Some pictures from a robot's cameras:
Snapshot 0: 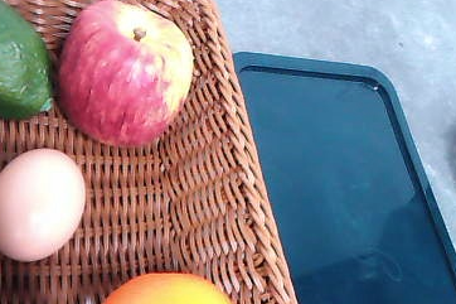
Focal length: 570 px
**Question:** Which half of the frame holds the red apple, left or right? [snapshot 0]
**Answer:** Left

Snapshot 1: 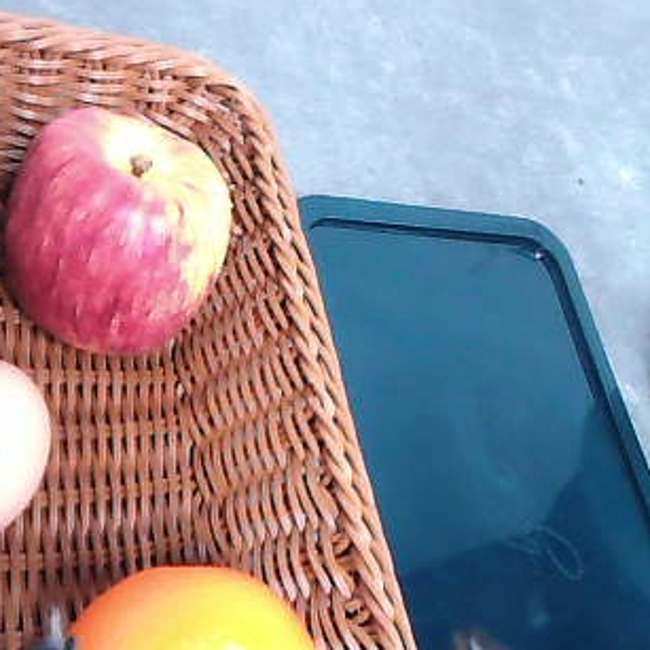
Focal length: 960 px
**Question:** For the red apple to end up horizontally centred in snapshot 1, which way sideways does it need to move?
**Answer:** Right

